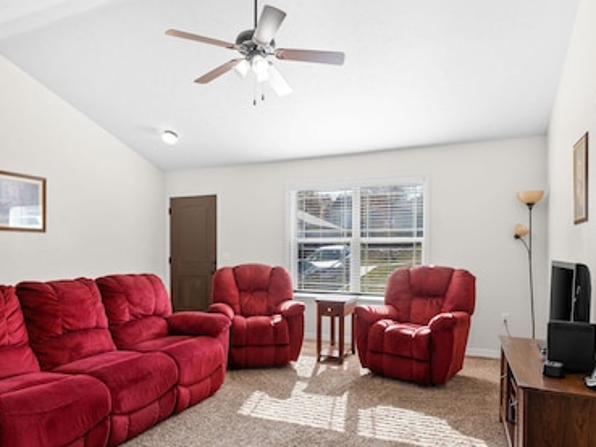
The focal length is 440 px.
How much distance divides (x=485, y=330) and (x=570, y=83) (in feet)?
8.54

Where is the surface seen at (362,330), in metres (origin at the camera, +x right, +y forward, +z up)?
(0.59, 3.91, -0.98)

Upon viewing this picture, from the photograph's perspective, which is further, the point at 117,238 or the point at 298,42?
the point at 117,238

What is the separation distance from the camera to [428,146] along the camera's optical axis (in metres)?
5.08

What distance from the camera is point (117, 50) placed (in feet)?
13.2

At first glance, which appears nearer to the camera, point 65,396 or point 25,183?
point 65,396

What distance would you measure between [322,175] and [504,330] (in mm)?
2776

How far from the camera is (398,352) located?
11.8 feet

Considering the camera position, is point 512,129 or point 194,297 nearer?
point 512,129

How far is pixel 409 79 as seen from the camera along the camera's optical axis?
12.9 feet

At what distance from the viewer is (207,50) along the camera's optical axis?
3.86m

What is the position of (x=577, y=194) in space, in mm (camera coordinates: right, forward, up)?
(1916, 3024, 190)

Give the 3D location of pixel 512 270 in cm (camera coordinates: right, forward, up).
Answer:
(229, 463, -51)

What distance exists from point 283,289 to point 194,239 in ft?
7.52

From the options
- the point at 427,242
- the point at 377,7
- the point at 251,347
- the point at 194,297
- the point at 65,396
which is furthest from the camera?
the point at 194,297

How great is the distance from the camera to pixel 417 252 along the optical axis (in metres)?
5.17

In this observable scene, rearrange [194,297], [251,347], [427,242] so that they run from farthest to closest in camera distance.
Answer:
[194,297]
[427,242]
[251,347]

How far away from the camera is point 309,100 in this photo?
440cm

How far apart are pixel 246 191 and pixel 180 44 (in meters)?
2.48

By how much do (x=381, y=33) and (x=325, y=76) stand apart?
2.34 ft

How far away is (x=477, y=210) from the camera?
4.82 meters

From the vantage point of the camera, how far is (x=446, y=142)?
16.3ft

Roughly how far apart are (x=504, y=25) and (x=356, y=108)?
1535 mm
